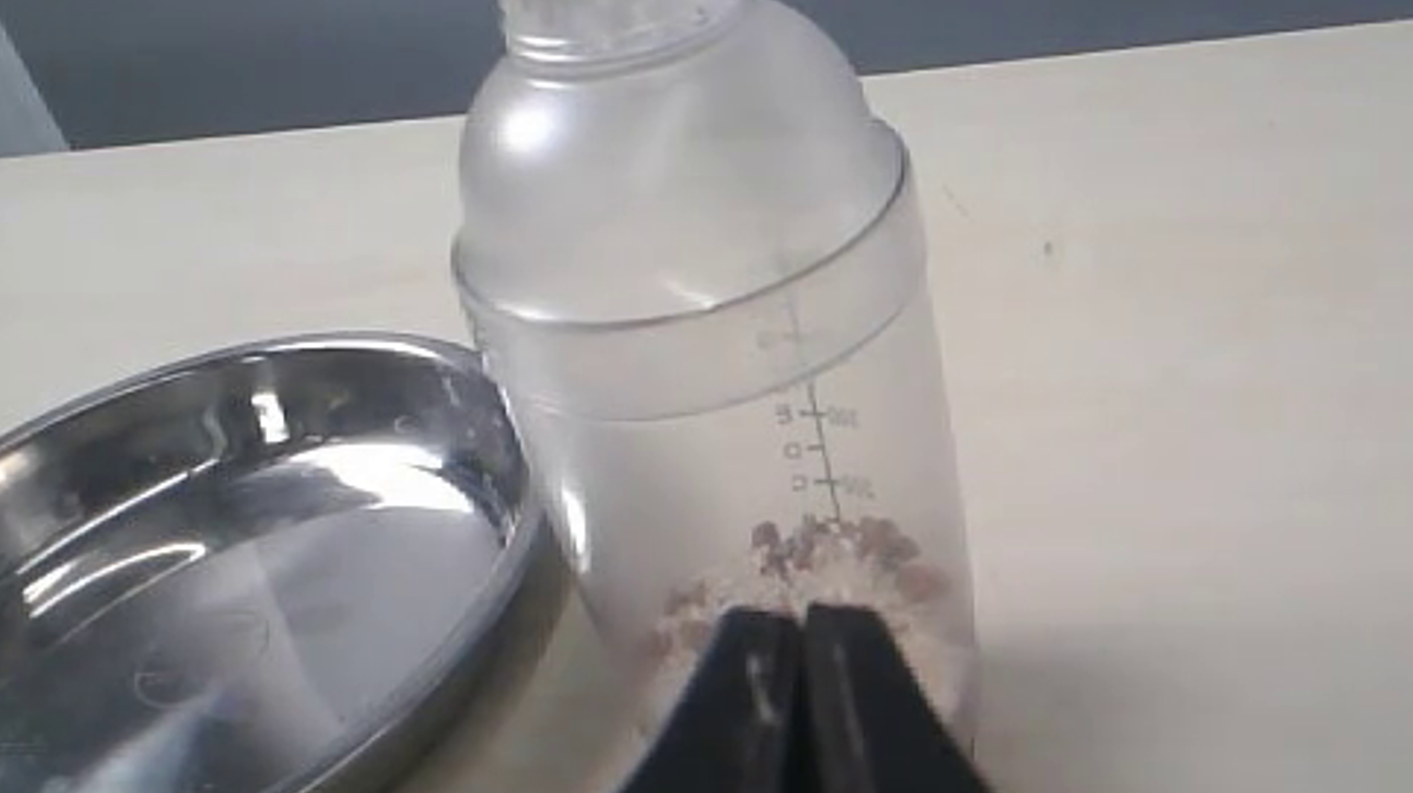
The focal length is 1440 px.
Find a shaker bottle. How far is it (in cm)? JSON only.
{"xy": [706, 299], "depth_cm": 22.1}
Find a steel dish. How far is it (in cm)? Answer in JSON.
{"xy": [176, 607], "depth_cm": 40.4}
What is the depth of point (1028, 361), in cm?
43.0
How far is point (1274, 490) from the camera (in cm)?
36.4
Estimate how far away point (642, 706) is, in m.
0.29
